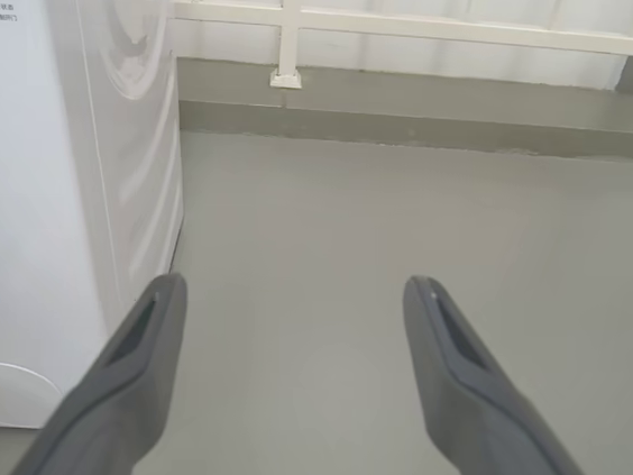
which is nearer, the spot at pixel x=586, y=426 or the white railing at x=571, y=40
spot at pixel x=586, y=426

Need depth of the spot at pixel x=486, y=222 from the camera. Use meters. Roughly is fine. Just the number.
1.01

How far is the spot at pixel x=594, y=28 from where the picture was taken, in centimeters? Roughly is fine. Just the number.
132

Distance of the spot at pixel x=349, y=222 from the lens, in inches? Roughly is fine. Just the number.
38

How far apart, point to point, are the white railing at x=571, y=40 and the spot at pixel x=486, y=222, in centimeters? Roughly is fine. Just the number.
53

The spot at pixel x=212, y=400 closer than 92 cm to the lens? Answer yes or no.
yes

